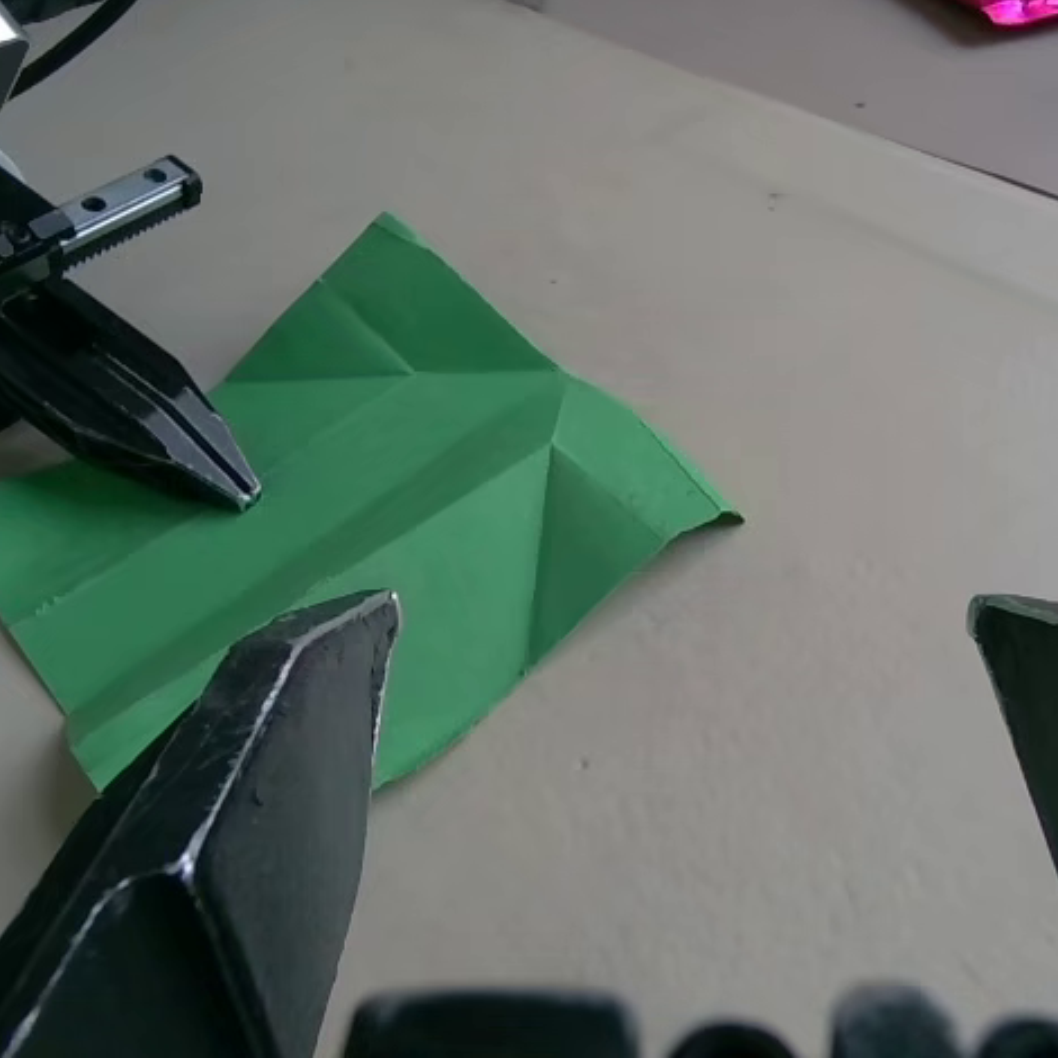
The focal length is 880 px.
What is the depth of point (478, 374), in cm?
24.7
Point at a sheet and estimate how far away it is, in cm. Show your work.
Location: (428, 462)
Edges: (64, 713), (575, 376)
Size in the image = √((575 - 64)² + (713 - 376)²) = 612 px
Actual size ≈ 14.4 cm
Distance = focal length · actual size / size in the image = 880 · 14.4 / 612 = 20.7 cm
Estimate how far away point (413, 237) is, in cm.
26.5
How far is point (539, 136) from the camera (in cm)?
33.5
